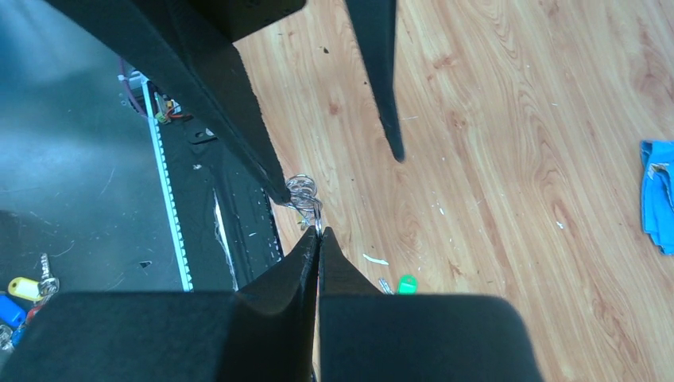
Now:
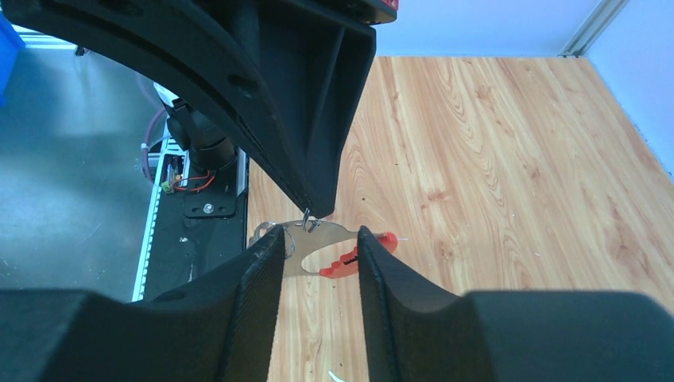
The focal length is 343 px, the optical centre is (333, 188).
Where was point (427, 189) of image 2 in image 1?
[431, 57]
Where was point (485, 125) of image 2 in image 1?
out of view
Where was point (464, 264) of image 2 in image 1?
[478, 130]
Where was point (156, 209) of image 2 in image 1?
[160, 143]
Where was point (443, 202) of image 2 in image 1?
[451, 68]
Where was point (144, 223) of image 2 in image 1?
[154, 158]
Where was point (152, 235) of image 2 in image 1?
[166, 169]
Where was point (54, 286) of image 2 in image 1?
[99, 233]
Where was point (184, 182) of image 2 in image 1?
[178, 108]
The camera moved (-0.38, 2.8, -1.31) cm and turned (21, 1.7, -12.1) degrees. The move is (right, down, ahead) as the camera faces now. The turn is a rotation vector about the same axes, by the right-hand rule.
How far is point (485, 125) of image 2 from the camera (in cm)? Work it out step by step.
Same point in image 1: out of view, so can't triangulate
Depth by eye ≈ 60.8 cm
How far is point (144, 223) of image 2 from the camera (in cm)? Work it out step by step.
Same point in image 1: (154, 158)
Lens distortion: small
With the camera's turn undone = (154, 158) rotated by (-21, -1.7, 12.1) degrees = (135, 246)
Parallax in y = 246 − 223 = 23 px
Pixels from centre = 246 − 188 = 58 px
Depth = (focal length × move down − pixels from centre × move ahead) ÷ parallax = (343 × 2.8 − 58 × (-1.31)) ÷ 23 = (960.4 − (-75.98)) ÷ 23 = 1036.38 ÷ 23 = 45.1 cm
